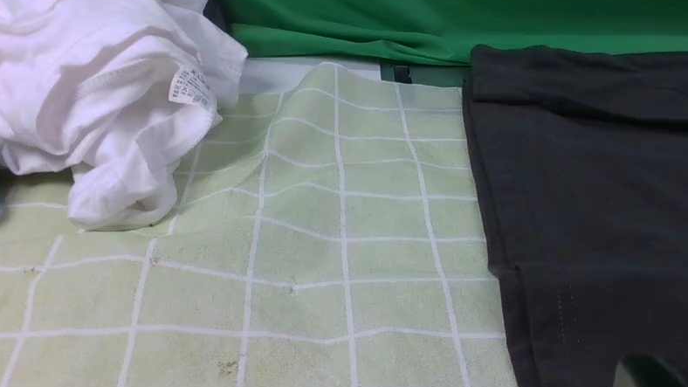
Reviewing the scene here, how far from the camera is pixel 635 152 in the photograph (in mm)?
492

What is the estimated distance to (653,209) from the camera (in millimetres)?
438

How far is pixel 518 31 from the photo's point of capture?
2.073ft

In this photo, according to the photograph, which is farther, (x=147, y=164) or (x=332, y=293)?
(x=147, y=164)

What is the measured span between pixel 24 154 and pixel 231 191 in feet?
0.37

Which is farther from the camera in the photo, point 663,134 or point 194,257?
point 663,134

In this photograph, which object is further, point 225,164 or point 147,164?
point 225,164

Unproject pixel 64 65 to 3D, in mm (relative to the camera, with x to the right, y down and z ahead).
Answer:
(-146, -66, 422)

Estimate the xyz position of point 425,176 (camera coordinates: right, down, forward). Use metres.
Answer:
(0.049, -0.011, 0.473)

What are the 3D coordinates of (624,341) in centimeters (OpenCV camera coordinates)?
(12.4, 6.5, 34.3)

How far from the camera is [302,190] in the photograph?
17.63 inches

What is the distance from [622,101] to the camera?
543 millimetres

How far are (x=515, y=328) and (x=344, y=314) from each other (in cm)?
7.8

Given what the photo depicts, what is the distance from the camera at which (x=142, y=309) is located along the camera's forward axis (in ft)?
1.19

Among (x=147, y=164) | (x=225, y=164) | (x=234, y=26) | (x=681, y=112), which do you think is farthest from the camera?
(x=234, y=26)

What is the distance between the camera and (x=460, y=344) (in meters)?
0.35

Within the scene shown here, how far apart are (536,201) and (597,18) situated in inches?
9.94

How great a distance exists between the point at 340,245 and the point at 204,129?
0.342 feet

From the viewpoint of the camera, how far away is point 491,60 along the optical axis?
0.58 meters

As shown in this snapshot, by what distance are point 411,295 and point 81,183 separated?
178 mm

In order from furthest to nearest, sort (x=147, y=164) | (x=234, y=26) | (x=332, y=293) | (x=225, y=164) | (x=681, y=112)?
1. (x=234, y=26)
2. (x=681, y=112)
3. (x=225, y=164)
4. (x=147, y=164)
5. (x=332, y=293)

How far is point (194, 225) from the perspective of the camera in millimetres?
418

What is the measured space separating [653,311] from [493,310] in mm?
73
